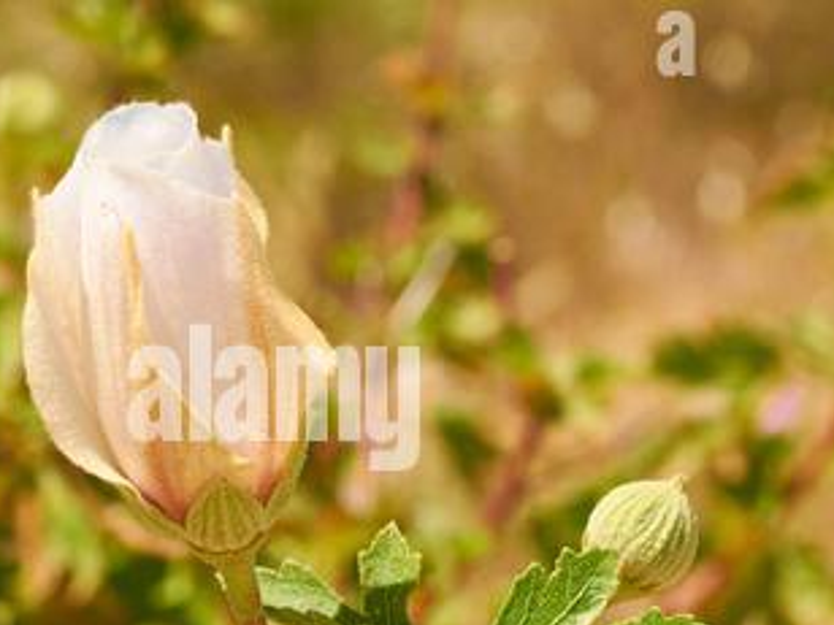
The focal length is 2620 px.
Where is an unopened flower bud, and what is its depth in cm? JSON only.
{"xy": [155, 298], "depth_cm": 25.3}
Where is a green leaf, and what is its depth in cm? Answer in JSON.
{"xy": [567, 620], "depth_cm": 26.3}
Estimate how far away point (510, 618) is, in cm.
26.3
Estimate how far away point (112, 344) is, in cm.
25.3
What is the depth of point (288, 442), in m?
0.263
